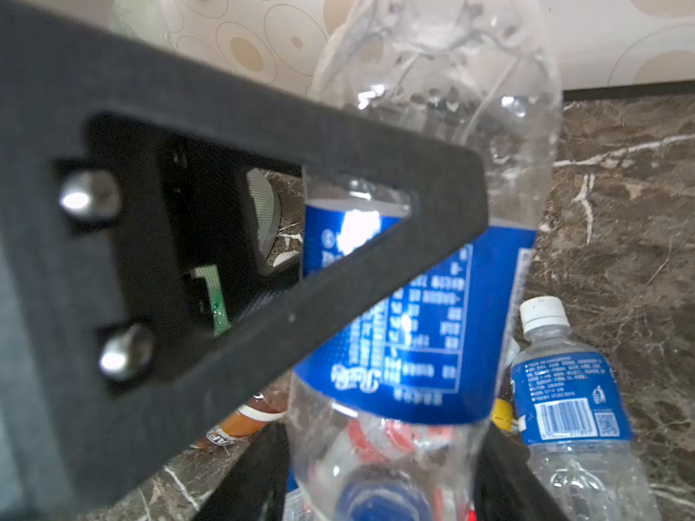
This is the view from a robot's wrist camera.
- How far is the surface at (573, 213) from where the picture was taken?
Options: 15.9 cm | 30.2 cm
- 30.2 cm
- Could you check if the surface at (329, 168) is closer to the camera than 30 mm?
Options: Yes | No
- No
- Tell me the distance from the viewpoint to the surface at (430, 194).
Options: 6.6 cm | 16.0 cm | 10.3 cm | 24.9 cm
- 6.6 cm
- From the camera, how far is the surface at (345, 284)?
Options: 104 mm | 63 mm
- 63 mm
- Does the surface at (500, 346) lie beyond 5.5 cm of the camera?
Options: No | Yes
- Yes
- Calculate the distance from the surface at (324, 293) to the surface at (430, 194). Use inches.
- 1.0 in
